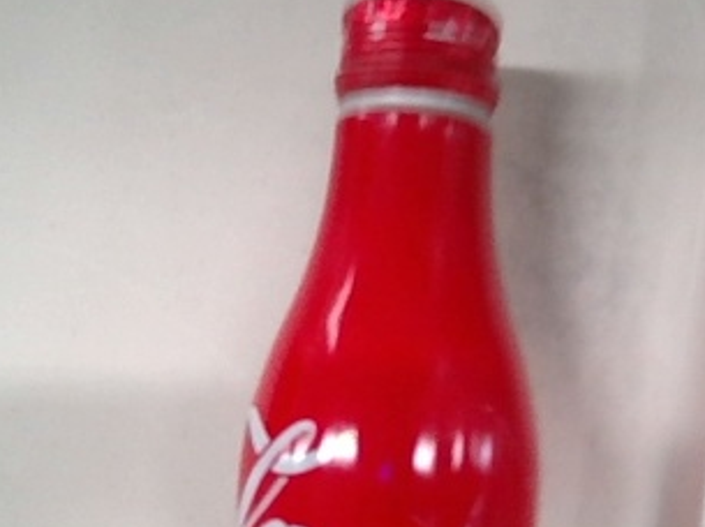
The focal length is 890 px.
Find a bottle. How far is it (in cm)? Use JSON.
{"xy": [389, 447], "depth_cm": 14.3}
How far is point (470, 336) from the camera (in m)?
0.153
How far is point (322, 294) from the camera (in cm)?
15.6
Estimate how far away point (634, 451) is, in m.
0.187
